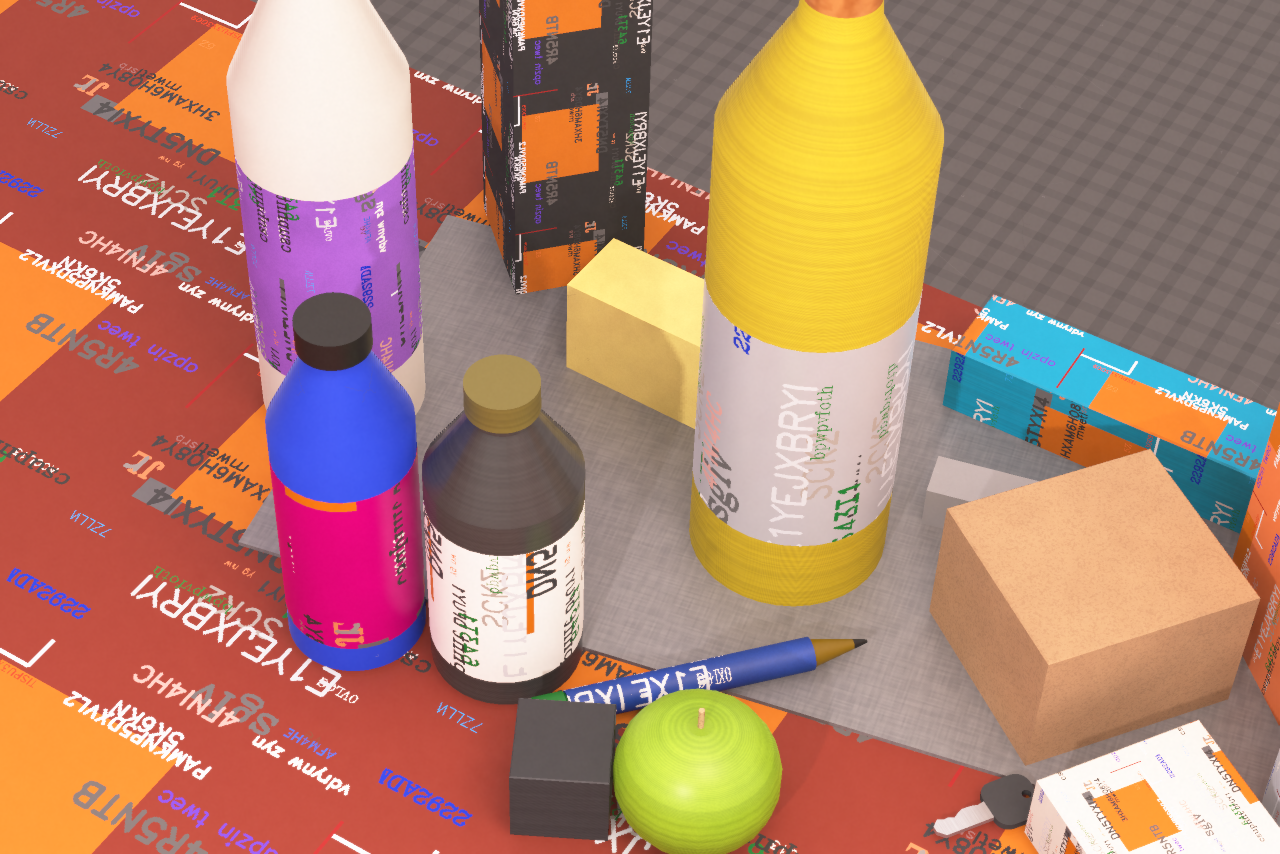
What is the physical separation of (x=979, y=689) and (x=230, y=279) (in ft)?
1.40

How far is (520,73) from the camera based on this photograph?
1.13m

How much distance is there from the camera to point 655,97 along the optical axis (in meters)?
2.66

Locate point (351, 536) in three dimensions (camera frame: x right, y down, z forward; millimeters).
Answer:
(-115, 44, 1001)

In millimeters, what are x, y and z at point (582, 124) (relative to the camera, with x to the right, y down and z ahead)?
(-27, -140, 1159)

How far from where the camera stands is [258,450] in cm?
115.2

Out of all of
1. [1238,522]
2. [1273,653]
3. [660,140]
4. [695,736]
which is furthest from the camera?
[660,140]

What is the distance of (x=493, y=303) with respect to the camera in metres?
1.22

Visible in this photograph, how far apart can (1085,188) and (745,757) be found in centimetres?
169.8

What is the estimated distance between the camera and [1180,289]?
247.1 centimetres

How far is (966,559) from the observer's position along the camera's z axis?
1.04m

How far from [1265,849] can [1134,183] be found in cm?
168.7

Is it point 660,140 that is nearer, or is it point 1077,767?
point 1077,767

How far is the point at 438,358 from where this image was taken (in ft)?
3.92

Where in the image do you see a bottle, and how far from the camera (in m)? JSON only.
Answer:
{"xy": [504, 539], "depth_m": 0.977}

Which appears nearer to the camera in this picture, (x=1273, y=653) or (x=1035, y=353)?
(x=1273, y=653)

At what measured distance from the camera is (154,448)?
115.2 cm

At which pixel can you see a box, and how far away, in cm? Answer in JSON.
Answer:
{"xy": [1090, 605], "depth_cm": 100.9}

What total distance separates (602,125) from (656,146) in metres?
1.45
